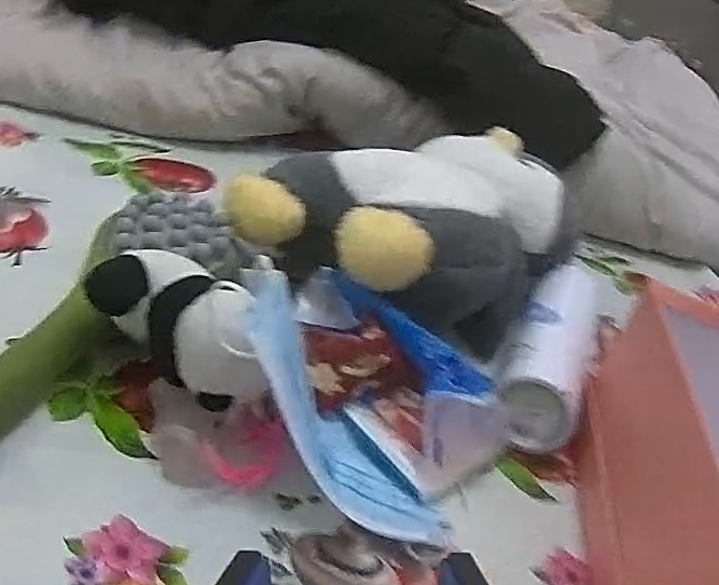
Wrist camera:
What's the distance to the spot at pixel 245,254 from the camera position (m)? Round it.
approximately 0.53 m
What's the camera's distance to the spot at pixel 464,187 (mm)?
approximately 561 mm
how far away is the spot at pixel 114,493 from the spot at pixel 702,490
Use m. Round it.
approximately 0.29 m
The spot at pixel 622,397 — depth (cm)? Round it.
approximately 50 cm
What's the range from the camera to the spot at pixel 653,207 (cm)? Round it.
approximately 87 cm
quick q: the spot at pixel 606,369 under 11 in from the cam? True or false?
false
